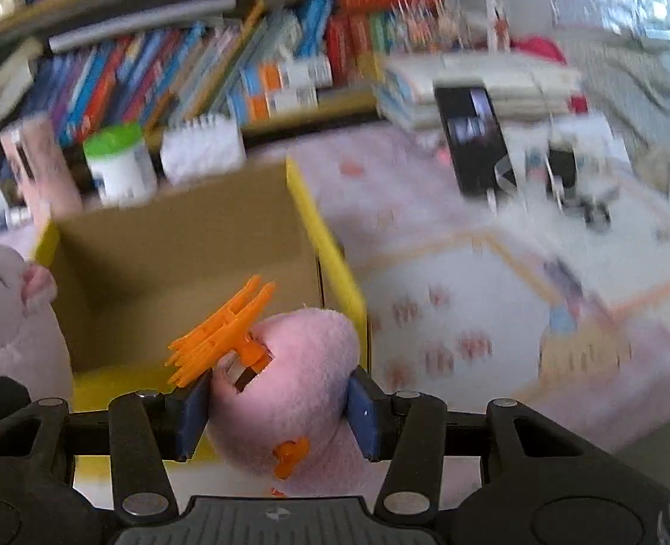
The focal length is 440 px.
Question: Is it the case that the spot at pixel (434,282) lies farther from the camera than the spot at pixel (504,173)?
A: No
B: Yes
Answer: A

Question: Is it the case that the spot at pixel (336,74) lies farther from the camera than the spot at pixel (614,278)?
A: No
B: Yes
Answer: B

Question: Is it the case that the spot at pixel (379,301) lies farther from the camera than the spot at pixel (176,180)?
A: Yes
B: No
Answer: B

Question: Please tell me the depth of the spot at pixel (30,204) as seen from the camera.
A: 351 mm
B: 541 mm
Answer: B

Question: How far off is the spot at pixel (434,282) from the spot at pixel (176,180)?
A: 1755 mm
B: 417 mm
C: 855 mm
Answer: B

